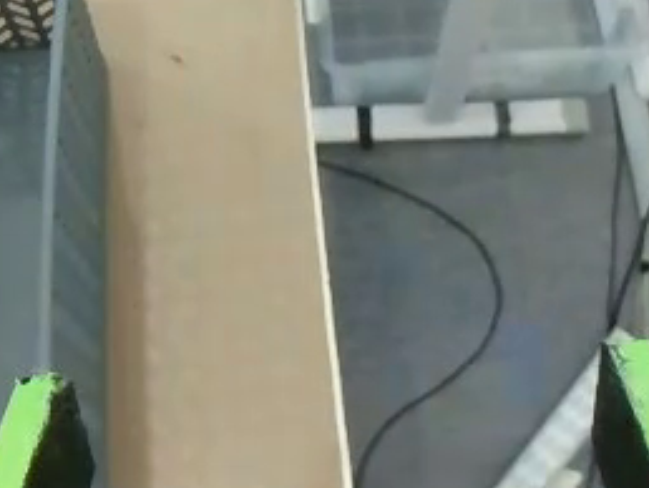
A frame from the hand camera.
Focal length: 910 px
Q1. Camera distance of pixel (446, 44), in centimetres?
A1. 120.6

Q2. Please tell me the depth of pixel (474, 18) as seen from the camera. (Unit: centimetres)
A2. 113.3

Q3. What's the camera's distance to pixel (313, 381), in centimetres?
A3. 45.5

Q4. Please report how much more distance separates the camera from pixel (343, 111) than from pixel (285, 49). (Unit: centimetres)
A4. 93.5

Q5. Distance of pixel (137, 187) from the lens, in centimetres?
A5. 48.9

Q6. Say whether pixel (489, 418) is located less than 74 centimetres from the camera that shot this. Answer yes or no.
A6. no

Q7. Distance from pixel (474, 18) to pixel (446, 44), in centimetres?
A7. 8.0

